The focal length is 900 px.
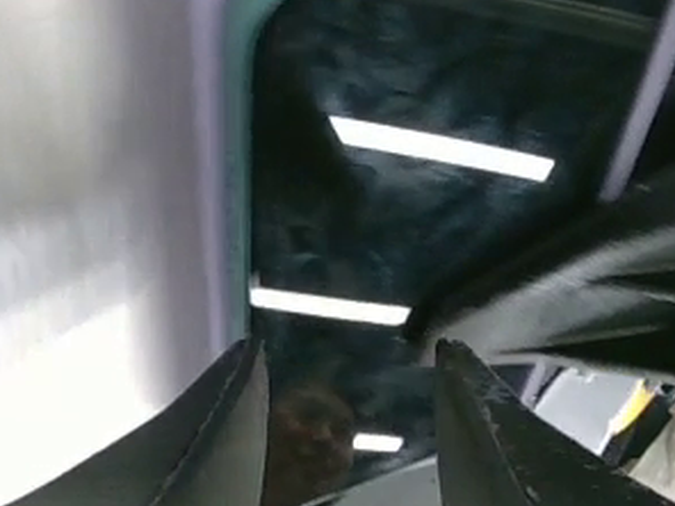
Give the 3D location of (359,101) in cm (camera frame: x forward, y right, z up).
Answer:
(13.5, 0.3, 2.3)

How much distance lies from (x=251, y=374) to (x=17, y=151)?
4.5 cm

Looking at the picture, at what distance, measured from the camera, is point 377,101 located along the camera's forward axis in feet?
0.446

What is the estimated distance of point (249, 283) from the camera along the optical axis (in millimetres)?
158

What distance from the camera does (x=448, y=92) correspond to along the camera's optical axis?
13.8 centimetres

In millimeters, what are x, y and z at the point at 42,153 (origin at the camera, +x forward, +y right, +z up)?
(127, -42, 14)

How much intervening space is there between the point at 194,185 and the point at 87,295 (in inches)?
1.04

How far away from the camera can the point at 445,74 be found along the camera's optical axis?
0.135m

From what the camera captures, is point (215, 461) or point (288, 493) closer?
point (215, 461)

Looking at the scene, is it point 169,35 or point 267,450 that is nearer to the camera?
point 169,35

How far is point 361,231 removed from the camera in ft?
0.513

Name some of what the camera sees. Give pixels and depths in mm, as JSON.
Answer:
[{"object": "phone", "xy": [445, 80], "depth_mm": 137}]

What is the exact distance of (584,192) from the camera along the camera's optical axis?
166 mm

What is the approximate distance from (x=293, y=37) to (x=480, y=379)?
0.175 feet

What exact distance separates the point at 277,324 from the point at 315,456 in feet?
0.156

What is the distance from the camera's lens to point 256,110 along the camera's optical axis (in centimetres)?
13.1

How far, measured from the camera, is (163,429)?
102 mm

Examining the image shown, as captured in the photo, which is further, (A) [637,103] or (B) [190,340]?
(B) [190,340]
